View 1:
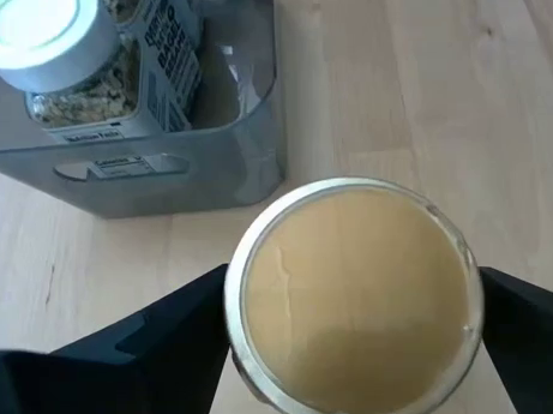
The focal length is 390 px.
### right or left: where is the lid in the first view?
left

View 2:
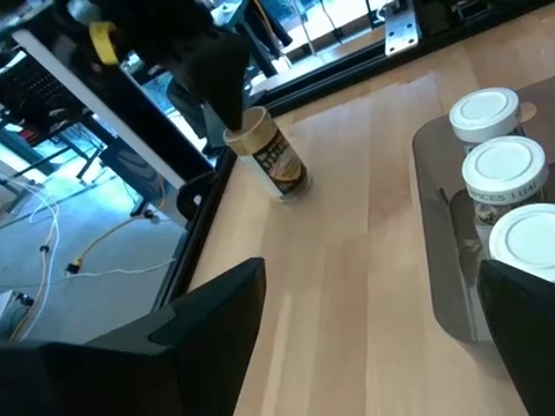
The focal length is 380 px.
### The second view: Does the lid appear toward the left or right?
right

